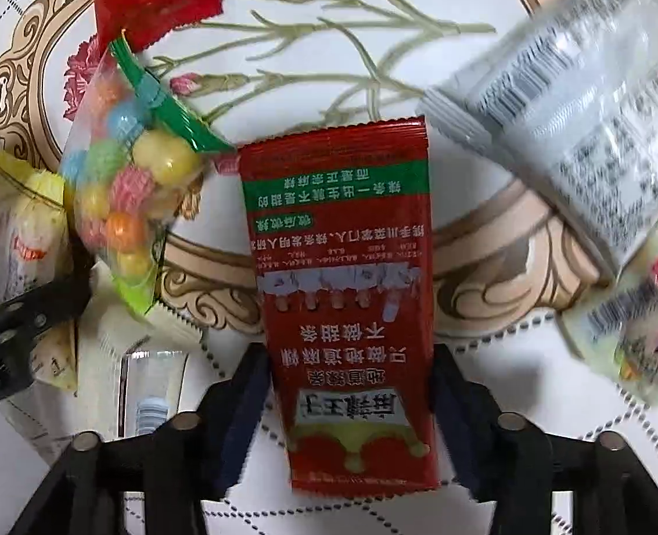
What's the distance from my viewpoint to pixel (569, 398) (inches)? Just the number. 3.8
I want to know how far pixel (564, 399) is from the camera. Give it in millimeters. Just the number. 97
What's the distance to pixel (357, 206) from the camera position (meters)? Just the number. 0.092
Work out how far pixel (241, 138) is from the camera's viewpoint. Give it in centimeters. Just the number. 10.6
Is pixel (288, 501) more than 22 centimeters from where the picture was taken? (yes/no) No
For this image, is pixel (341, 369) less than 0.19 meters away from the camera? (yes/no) Yes
